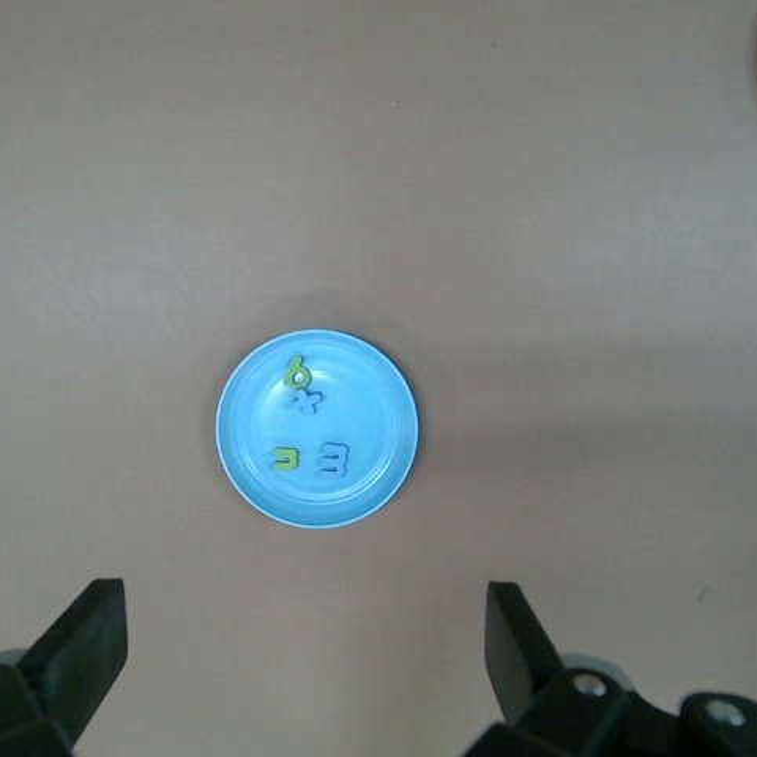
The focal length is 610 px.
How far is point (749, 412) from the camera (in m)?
0.623
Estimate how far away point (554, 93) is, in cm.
58.7
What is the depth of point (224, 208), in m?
0.603
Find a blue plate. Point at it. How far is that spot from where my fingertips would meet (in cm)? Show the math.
Where the fingertips would meet: at (305, 616), depth ≈ 16.4 cm
Blue plate: at (316, 413), depth ≈ 62.2 cm
Forward = object depth - fingertip depth = 62.2 - 16.4 = 45.8 cm
Right of the fingertips ≈ -1.8 cm
Down from the fingertips ≈ -3.3 cm
Total distance = sqrt(forward^2 + right^2 + down^2) = sqrt(45.8^2 + (-1.8)^2 + (-3.3)^2) = 46.0 cm
